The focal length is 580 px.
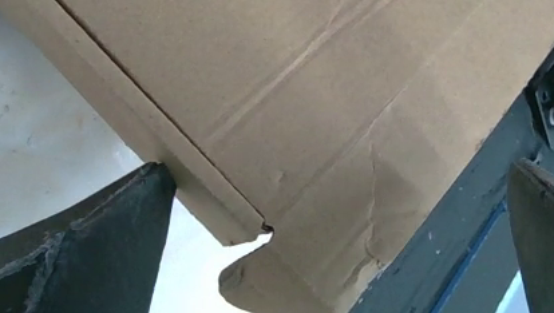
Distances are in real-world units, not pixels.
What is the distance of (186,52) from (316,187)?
47 millimetres

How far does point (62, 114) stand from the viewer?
0.634ft

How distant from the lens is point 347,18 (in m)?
0.16

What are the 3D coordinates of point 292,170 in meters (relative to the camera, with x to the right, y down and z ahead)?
(0.004, 0.003, 0.149)

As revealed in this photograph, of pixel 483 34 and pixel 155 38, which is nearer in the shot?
pixel 155 38

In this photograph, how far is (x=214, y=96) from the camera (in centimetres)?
14.5

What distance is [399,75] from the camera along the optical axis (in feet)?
0.55

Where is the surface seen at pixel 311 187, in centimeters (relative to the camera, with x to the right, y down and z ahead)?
(0.9, 0.8, 15.0)

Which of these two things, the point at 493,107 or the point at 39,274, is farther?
the point at 493,107

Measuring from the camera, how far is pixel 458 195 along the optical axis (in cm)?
34.9

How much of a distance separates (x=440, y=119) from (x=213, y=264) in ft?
0.38

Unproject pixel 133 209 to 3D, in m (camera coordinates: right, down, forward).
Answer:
(-0.029, 0.011, 0.126)

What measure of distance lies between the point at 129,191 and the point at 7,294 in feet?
0.15

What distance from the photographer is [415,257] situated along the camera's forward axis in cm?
32.5

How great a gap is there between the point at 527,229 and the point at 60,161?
143 mm

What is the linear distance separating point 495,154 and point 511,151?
0.073 feet

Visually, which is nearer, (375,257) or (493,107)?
(375,257)

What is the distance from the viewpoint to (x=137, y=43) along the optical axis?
5.56 inches

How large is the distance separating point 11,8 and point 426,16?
11.5 cm

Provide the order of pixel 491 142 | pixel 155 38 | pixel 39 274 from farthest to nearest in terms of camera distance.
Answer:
pixel 491 142 > pixel 155 38 > pixel 39 274

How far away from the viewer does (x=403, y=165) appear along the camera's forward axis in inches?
6.35

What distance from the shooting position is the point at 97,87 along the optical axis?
146mm

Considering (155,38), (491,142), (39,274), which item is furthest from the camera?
(491,142)
